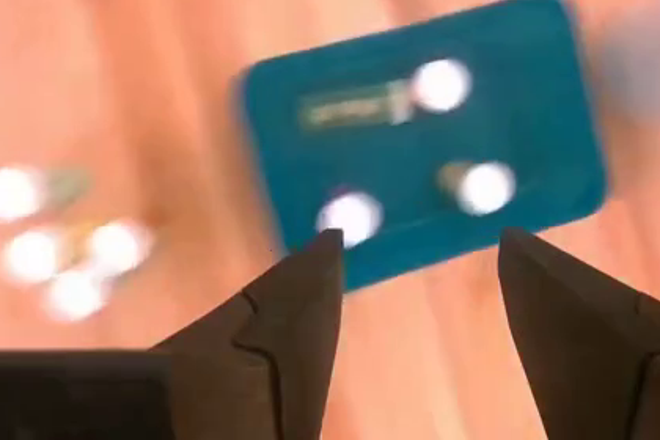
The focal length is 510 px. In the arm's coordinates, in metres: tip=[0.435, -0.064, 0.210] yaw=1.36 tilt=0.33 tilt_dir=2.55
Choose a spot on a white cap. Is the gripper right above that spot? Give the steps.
White cap: at (352, 212)
Spot straight below the gripper: (354, 173)
Gap right in the picture ≈ -0.003 m
Gap up in the picture ≈ -0.017 m
Picture right, in the arm's axes = (cos(yaw), sin(yaw)) = (cos(1.36), sin(1.36)) = (0.209, 0.978)
Picture up, in the arm's axes = (-sin(yaw), cos(yaw)) = (-0.978, 0.209)
Move = gap right * picture right + gap up * picture up = -0.003 * (0.209, 0.978) + (-0.017) * (-0.978, 0.209) = (0.016, -0.006) m
Target = tip + move = (0.435, -0.064) + (0.016, -0.006) = (0.451, -0.070) m
Length of the move = sqrt(0.016^2 + (-0.006)^2) = 0.017 m
Lined up (within 0.02 m)? 0.017 < 0.02, so yes
